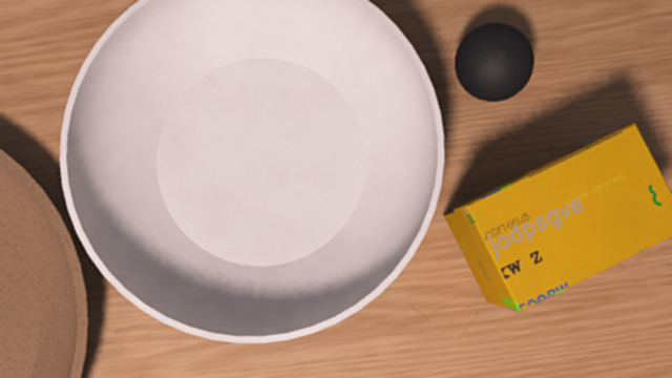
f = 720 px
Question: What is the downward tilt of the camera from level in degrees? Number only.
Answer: 85

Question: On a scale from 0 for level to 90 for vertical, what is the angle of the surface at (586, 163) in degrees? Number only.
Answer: 0

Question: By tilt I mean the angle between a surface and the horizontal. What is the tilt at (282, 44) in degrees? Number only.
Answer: 30

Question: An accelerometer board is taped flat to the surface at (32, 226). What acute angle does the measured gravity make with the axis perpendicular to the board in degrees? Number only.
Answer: 32

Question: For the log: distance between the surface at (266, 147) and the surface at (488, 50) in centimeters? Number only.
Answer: 12

